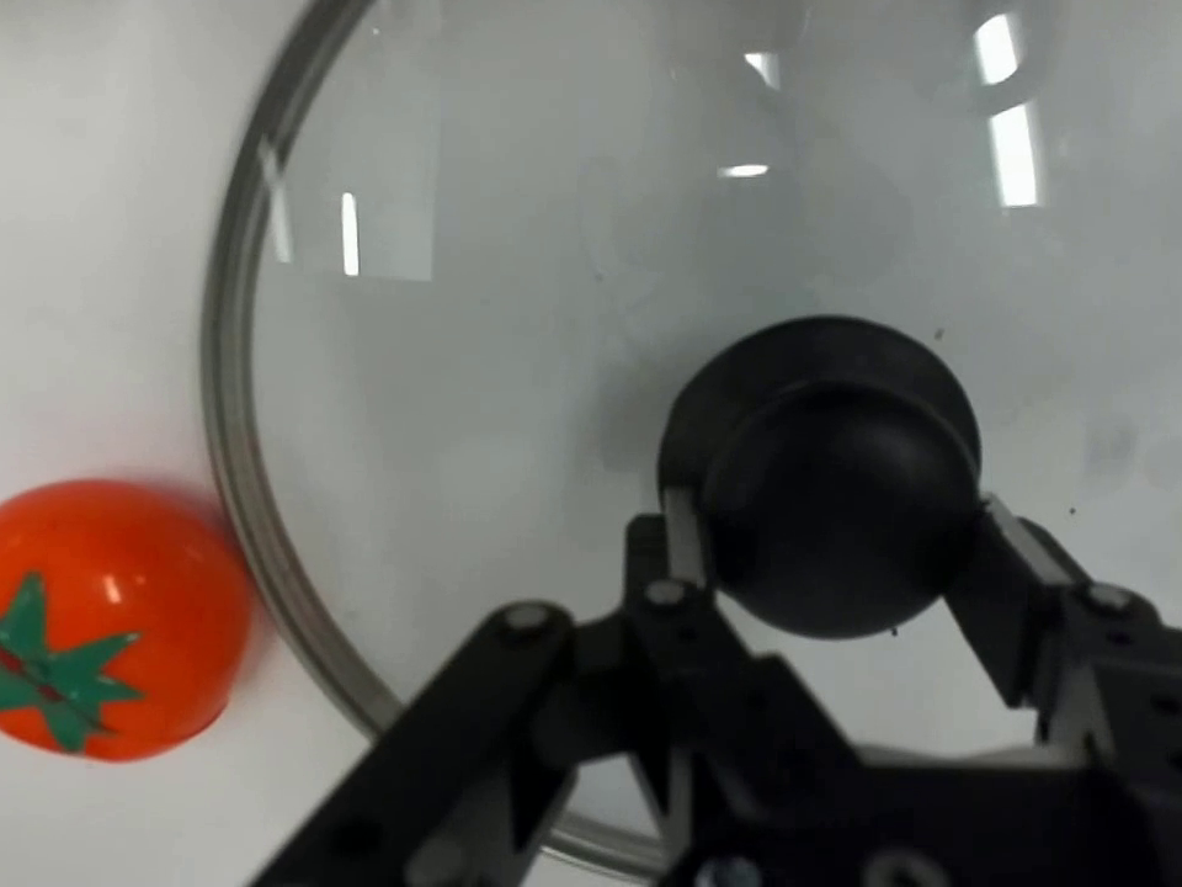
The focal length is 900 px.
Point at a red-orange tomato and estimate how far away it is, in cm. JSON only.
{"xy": [96, 599], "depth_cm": 17.6}
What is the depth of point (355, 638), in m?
0.233
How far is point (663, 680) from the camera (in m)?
0.107
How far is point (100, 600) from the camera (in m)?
0.176
